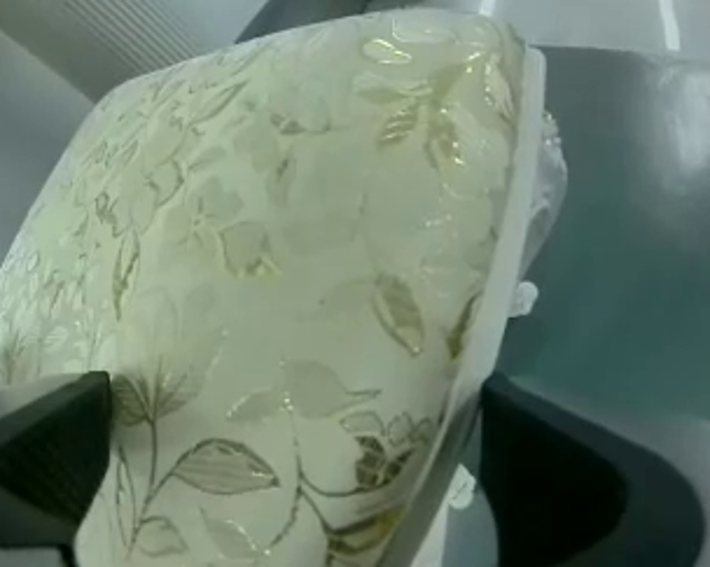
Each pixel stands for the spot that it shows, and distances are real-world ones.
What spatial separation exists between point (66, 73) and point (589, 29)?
1.389 metres

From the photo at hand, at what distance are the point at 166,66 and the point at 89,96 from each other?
0.570 ft

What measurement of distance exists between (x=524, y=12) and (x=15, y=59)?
1.521m

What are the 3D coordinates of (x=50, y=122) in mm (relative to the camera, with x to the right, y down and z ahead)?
(-722, -352, 583)

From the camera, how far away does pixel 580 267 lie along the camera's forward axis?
43.3 centimetres

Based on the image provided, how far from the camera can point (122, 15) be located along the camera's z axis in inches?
13.44

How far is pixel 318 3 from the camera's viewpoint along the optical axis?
1.086m

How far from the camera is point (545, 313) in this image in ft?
1.433

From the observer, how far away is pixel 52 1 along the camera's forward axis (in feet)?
0.870

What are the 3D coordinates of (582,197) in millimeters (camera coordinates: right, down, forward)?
(323, -106, 455)

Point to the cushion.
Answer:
(293, 288)

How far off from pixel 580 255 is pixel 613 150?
0.175 meters

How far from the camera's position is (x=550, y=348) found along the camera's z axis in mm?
422

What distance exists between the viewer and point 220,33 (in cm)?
50.1

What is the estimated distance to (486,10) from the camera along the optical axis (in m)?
1.008
